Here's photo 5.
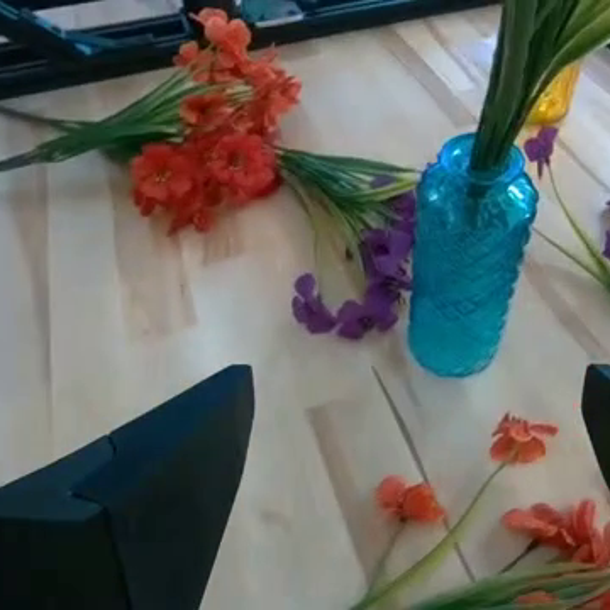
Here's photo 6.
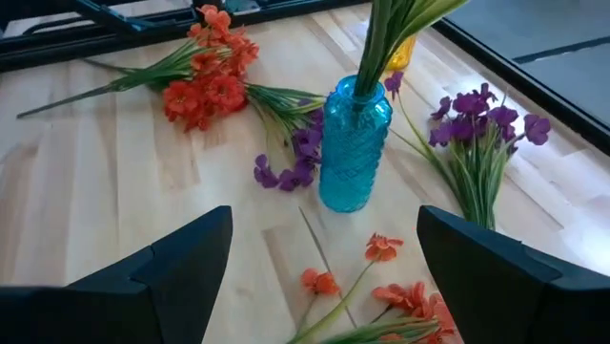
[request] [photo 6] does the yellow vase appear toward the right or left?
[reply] Right
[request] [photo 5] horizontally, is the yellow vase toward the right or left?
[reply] Right
